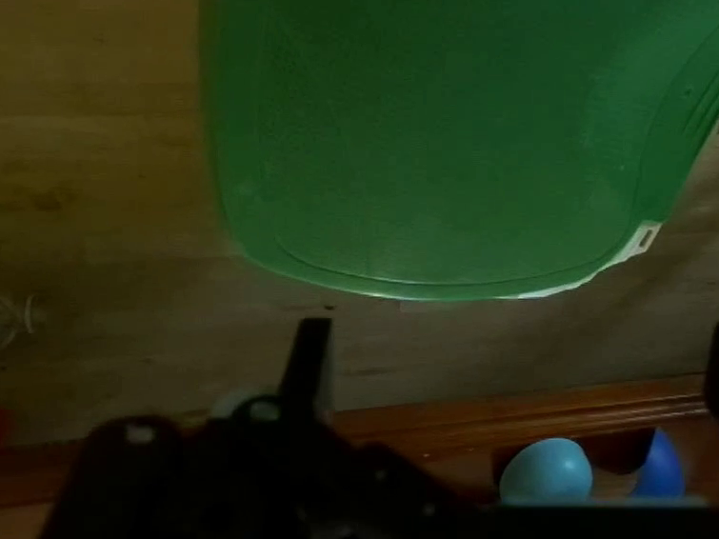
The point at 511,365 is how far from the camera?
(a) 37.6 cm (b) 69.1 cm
(b) 69.1 cm
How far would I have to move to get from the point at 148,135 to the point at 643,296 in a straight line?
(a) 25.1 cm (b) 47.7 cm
(b) 47.7 cm
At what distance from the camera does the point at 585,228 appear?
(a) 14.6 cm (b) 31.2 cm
(b) 31.2 cm
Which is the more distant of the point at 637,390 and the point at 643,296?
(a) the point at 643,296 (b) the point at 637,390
(a) the point at 643,296
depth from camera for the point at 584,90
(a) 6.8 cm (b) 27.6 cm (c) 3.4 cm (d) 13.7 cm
(b) 27.6 cm
